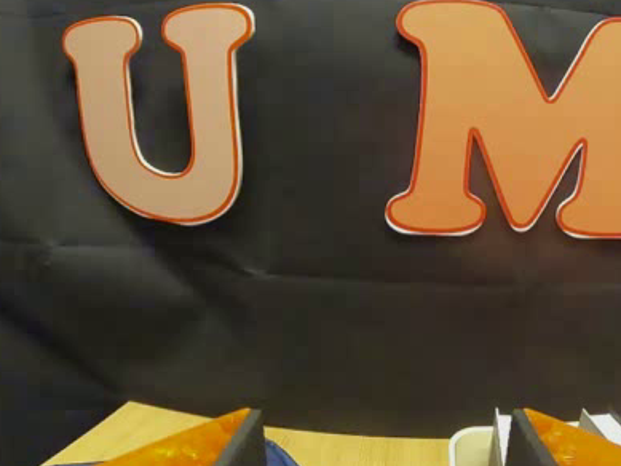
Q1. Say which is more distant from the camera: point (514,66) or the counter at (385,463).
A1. counter at (385,463)

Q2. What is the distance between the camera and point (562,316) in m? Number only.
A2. 0.626

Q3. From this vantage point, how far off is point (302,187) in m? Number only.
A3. 0.623

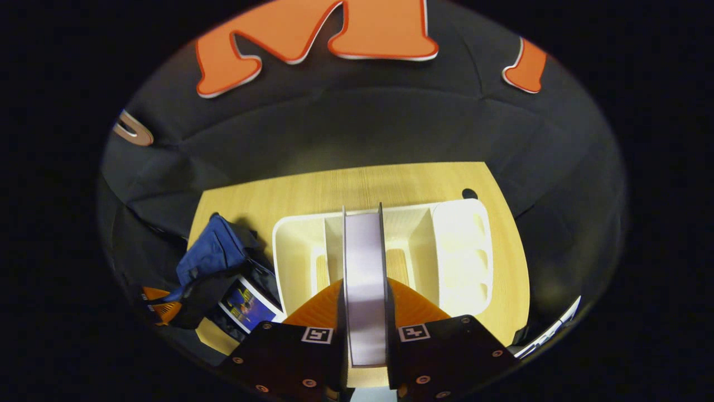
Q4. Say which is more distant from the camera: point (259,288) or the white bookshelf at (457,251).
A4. point (259,288)

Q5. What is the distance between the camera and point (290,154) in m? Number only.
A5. 0.394

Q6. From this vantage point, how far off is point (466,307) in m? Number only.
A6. 0.211

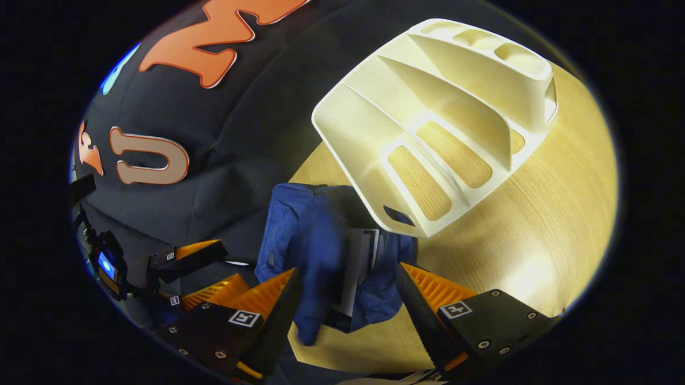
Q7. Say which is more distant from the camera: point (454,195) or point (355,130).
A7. point (355,130)

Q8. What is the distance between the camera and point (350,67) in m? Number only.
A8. 0.374

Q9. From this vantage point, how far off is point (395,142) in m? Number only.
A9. 0.330

